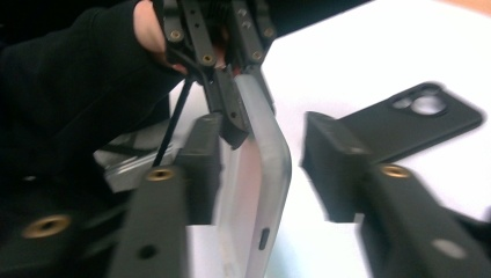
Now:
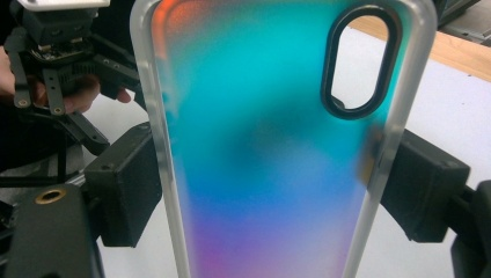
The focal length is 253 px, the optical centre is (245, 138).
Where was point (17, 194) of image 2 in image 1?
[111, 158]
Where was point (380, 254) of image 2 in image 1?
out of view
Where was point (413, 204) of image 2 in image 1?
on the gripper
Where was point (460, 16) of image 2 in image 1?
out of view
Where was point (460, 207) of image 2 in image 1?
on the gripper
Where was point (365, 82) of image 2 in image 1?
out of view
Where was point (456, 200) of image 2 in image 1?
on the gripper
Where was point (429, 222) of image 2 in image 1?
on the gripper
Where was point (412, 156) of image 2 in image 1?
on the gripper
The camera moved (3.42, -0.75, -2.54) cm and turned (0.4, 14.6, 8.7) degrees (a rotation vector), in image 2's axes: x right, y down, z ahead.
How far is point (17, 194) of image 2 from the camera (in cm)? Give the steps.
Match in image 1: (111, 158)
Lens distortion: small
Corrected for the turn = (111, 158) rotated by (-0.4, -14.6, -8.7) degrees = (19, 193)
Parallax in x = 19 - 17 = 2 px, too small to triangulate
Depth by eye ≈ 118.9 cm
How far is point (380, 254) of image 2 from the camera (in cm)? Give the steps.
Match in image 1: out of view, so can't triangulate
Depth by eye ≈ 21.5 cm
